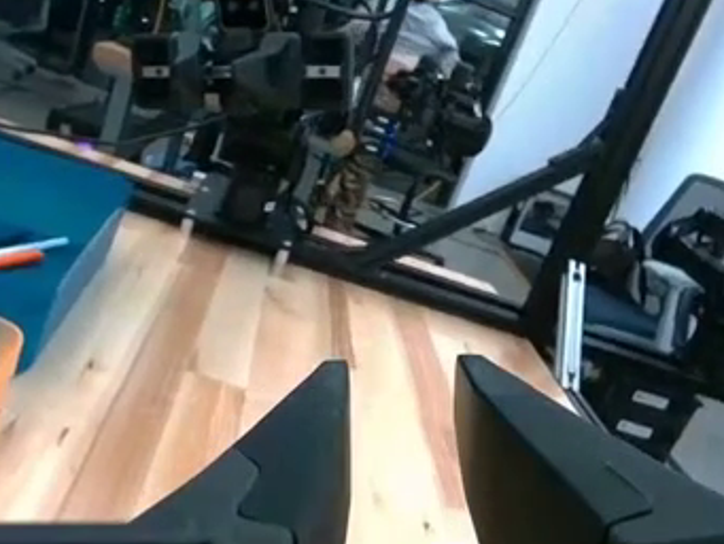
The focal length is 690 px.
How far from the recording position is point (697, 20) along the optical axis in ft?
2.36

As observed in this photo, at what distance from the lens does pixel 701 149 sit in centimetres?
418.5

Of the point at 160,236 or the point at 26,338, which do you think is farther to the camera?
the point at 160,236

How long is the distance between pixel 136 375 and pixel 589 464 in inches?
16.47

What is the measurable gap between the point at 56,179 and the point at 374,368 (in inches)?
12.53

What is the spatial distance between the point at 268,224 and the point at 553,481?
708 millimetres

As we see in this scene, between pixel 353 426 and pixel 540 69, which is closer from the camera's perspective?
pixel 353 426

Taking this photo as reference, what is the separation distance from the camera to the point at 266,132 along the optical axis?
0.71 meters

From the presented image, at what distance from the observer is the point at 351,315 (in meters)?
0.69

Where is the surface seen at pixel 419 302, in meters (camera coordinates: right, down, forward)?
(0.065, 0.035, 0.803)

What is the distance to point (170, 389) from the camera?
44.7cm

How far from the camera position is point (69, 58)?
14.179ft

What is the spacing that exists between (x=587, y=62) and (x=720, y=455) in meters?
2.51

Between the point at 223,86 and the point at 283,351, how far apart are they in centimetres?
23.2

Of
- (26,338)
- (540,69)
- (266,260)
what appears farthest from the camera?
(540,69)

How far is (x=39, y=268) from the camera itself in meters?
0.52

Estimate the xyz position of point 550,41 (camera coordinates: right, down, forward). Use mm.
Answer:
(1173, -1437, 4314)

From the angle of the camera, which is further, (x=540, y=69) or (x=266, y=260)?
(x=540, y=69)

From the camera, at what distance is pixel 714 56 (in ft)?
13.89

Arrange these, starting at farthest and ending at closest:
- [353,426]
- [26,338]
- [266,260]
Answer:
[266,260] > [353,426] > [26,338]

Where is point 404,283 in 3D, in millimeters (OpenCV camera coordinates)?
(48, 13, 799)

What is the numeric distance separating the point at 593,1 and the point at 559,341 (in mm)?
4067

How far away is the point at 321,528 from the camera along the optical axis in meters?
0.07
